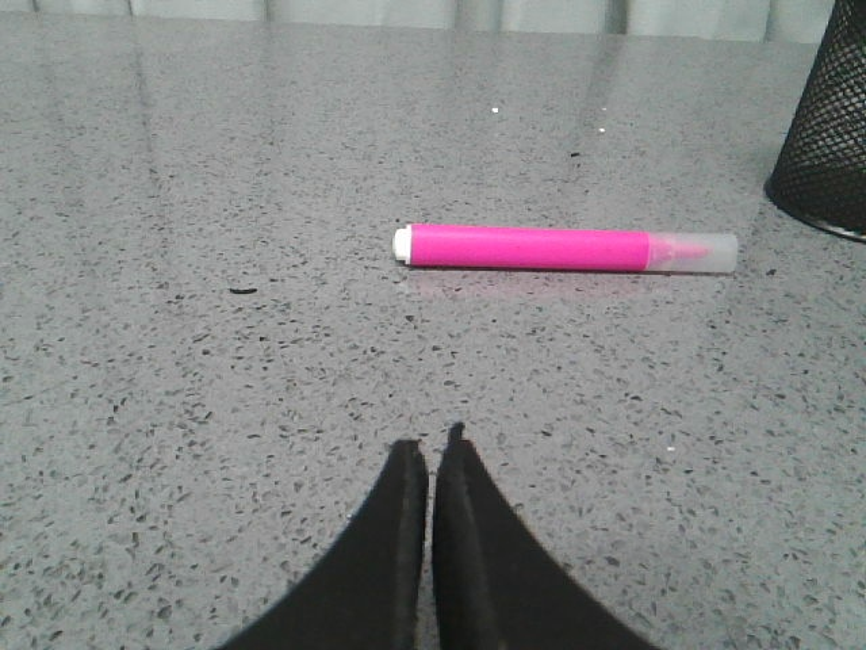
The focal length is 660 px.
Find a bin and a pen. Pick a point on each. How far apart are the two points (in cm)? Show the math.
Bin: pixel (826, 122), depth ~ 30.0 cm
Pen: pixel (567, 249), depth ~ 25.3 cm
Offset in the image plane ~ 13.7 cm
Depth offset = 30.0 - 25.3 = 4.7 cm
Distance = sqrt(offset in the image plane**2 + depth offset**2) = sqrt(13.7**2 + 4.7**2) = 14.5 cm
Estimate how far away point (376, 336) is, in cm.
22.0
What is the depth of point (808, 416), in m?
0.200
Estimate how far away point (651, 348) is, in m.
0.223
